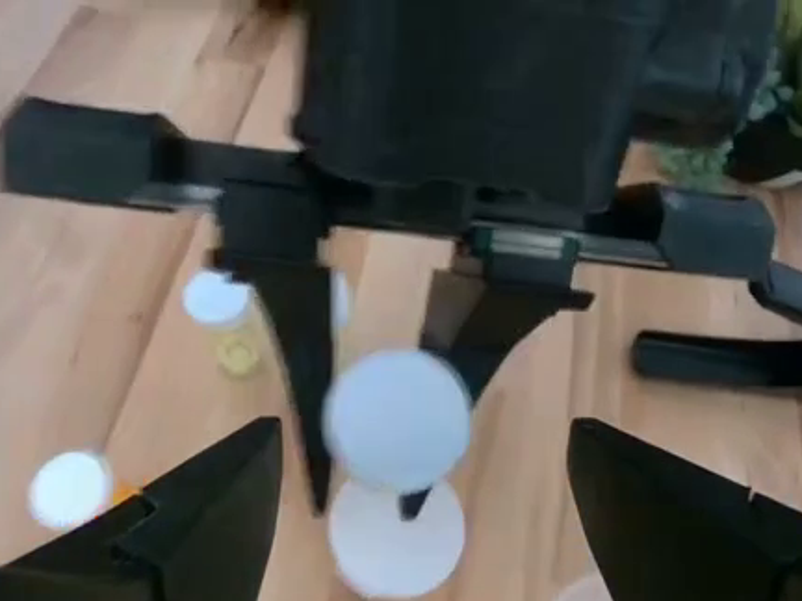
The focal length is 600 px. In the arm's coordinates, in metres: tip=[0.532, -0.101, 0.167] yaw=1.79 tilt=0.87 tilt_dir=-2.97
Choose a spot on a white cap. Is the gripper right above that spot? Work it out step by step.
White cap: at (400, 399)
Where the gripper would land: (435, 440)
Error right in the picture ≈ -0.007 m
Error up in the picture ≈ 0.006 m
Picture right, in the arm's axes = (cos(yaw), sin(yaw)) = (cos(1.79), sin(1.79)) = (-0.217, 0.976)
Picture up, in the arm's axes = (-sin(yaw), cos(yaw)) = (-0.976, -0.217)
Move = error right · picture right + error up · picture up = -0.007 · (-0.217, 0.976) + 0.006 · (-0.976, -0.217) = (-0.004, -0.008) m
New position = tip + move = (0.532, -0.101) + (-0.004, -0.008) = (0.528, -0.109) m
Length of the move = √((-0.004)² + (-0.008)²) = 0.009 m
Lined up (within 0.02 m)? 0.009 < 0.02, so yes
